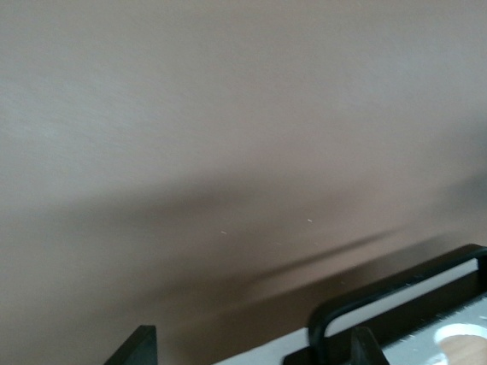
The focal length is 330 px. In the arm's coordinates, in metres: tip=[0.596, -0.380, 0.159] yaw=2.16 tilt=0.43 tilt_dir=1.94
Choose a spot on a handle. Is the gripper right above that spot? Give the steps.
Handle: at (340, 305)
Going straight down, the gripper lands at: (193, 246)
Error right in the image ≈ 0.069 m
Error up in the image ≈ -0.011 m
Image right, in the arm's axes = (cos(yaw), sin(yaw)) = (cos(2.16), sin(2.16)) = (-0.556, 0.831)
Image up, in the arm's axes = (-sin(yaw), cos(yaw)) = (-0.831, -0.556)
Move = error right × image right + error up × image up = 0.069 × (-0.556, 0.831) + (-0.011) × (-0.831, -0.556) = (-0.029, 0.063) m
Goal = tip + move = (0.596, -0.380) + (-0.029, 0.063) = (0.567, -0.317) m
Distance to move = √((-0.029)² + 0.063²) = 0.069 m
Lined up (within 0.02 m)? 0.069 ≥ 0.02, so no
